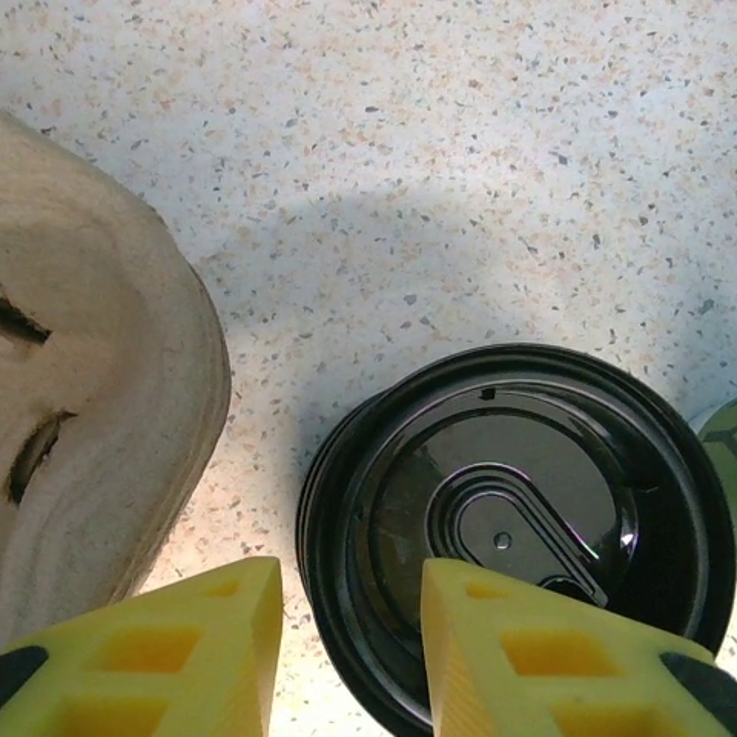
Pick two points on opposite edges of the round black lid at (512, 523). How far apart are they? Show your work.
Real size ≈ 9.1 cm
Edge pixels: (304, 584), (711, 466)
Size in the image = √((711 − 304)² + (584 − 466)²) = 424 px
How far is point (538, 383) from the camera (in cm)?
12.9
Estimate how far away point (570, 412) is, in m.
0.139
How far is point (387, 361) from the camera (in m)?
0.200
